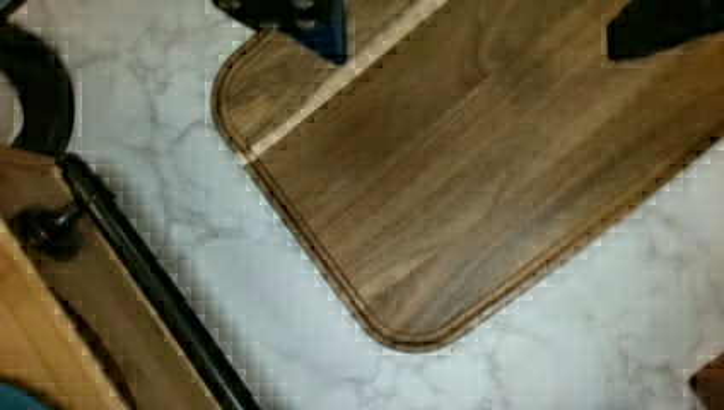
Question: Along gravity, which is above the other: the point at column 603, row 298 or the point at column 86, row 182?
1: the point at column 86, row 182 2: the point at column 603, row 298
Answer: 1

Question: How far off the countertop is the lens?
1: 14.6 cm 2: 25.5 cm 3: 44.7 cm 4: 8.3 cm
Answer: 3

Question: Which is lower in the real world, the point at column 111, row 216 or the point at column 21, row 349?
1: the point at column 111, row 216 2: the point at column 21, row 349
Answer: 1

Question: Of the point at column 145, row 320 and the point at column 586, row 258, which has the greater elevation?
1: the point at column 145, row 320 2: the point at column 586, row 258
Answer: 1

